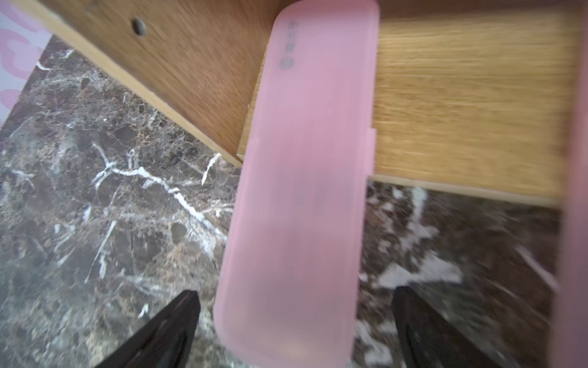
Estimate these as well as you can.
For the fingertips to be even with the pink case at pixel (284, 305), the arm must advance 0.005 metres.
